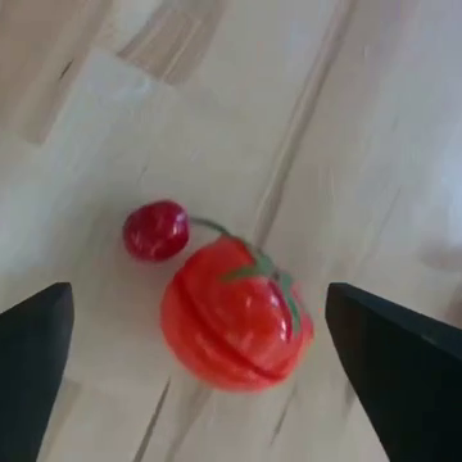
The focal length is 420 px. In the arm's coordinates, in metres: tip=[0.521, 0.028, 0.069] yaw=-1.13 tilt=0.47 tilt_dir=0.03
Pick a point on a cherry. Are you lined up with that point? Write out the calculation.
Cherry: at (155, 226)
Spot straight below the gripper: (177, 289)
Gap right in the image ≈ -0.007 m
Gap up in the image ≈ 0.024 m
Image right, in the arm's axes = (cos(yaw), sin(yaw)) = (cos(-1.13), sin(-1.13)) = (0.427, -0.904)
Image up, in the arm's axes = (-sin(yaw), cos(yaw)) = (0.904, 0.427)
Move = gap right × image right + gap up × image up = -0.007 × (0.427, -0.904) + 0.024 × (0.904, 0.427) = (0.019, 0.017) m
Target = tip + move = (0.521, 0.028) + (0.019, 0.017) = (0.540, 0.045) m
Distance to move = √(0.019² + 0.017²) = 0.025 m
Lined up (within 0.02 m)? 0.025 ≥ 0.02, so no
